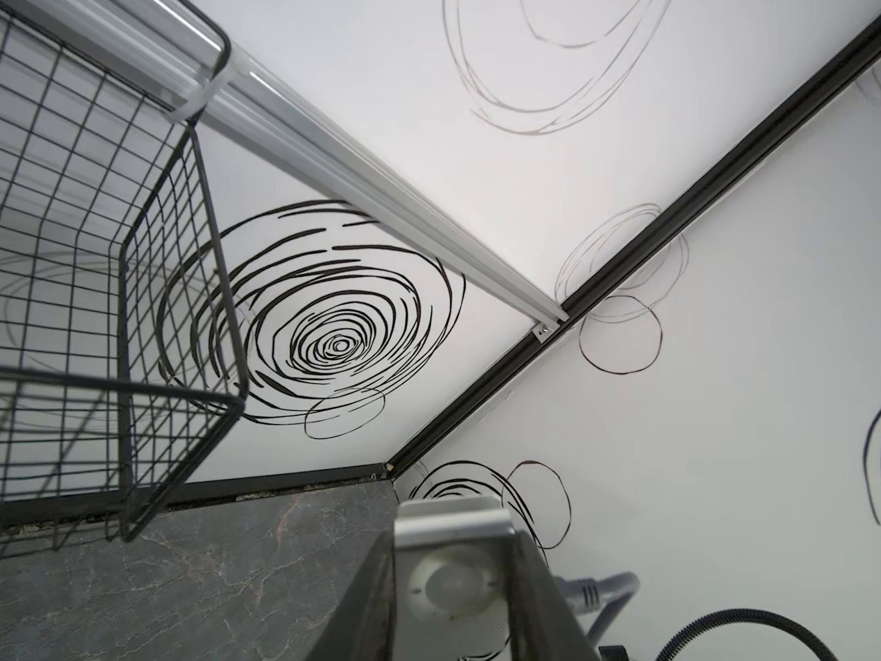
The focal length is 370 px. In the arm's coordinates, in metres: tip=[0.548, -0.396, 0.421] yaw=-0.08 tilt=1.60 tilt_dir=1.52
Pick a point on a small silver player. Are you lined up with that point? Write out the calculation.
Small silver player: pixel (452, 577)
Spot straight below the gripper: (454, 543)
Offset right in the image ≈ -0.003 m
Offset up in the image ≈ -0.011 m
Image right, in the arm's axes = (cos(yaw), sin(yaw)) = (cos(-0.08), sin(-0.08)) = (0.997, -0.080)
Image up, in the arm's axes = (-sin(yaw), cos(yaw)) = (0.080, 0.997)
Move = offset right × image right + offset up × image up = -0.003 × (0.997, -0.080) + (-0.011) × (0.080, 0.997) = (-0.004, -0.011) m
Goal = tip + move = (0.548, -0.396) + (-0.004, -0.011) = (0.544, -0.407) m
Distance to move = √((-0.004)² + (-0.011)²) = 0.012 m
Lined up (within 0.02 m)? 0.012 < 0.02, so yes
